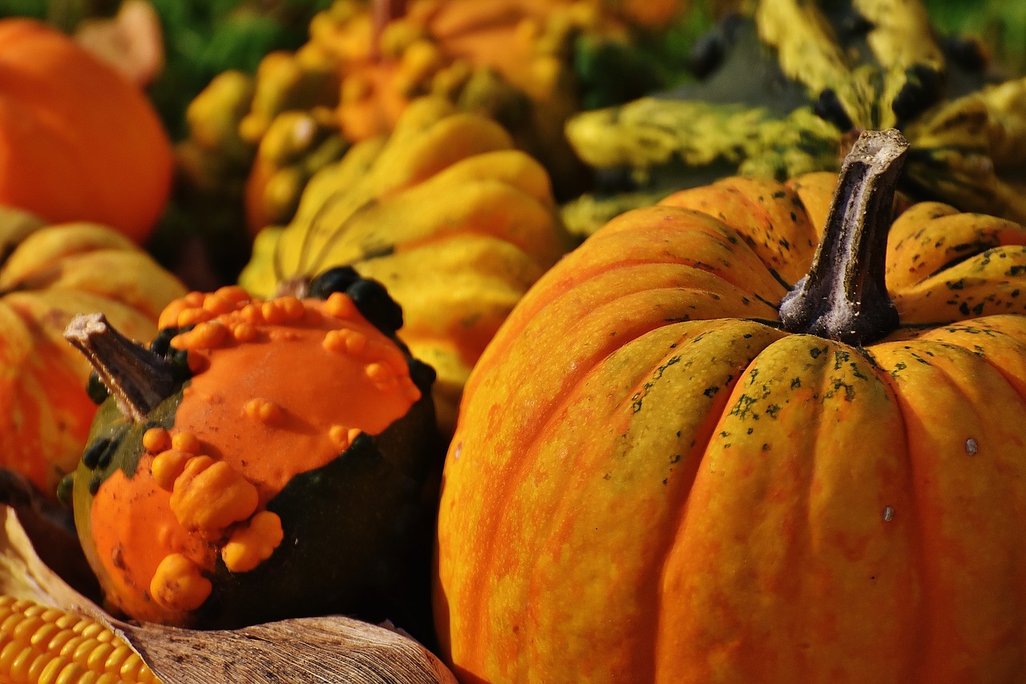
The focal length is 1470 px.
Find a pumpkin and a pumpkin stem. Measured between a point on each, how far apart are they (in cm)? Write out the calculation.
Pumpkin: at (262, 460), depth ≈ 34.6 cm
Pumpkin stem: at (852, 249), depth ≈ 32.5 cm
Gap across the image ≈ 14.3 cm
Depth gap = 34.6 − 32.5 = 2.1 cm
Straight-line distance = √(gap across the image² + depth gap²) = √(14.3² + 2.1²) = 14.5 cm
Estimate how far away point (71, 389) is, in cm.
43.4
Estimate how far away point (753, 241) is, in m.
0.373
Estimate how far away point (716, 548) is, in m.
0.297
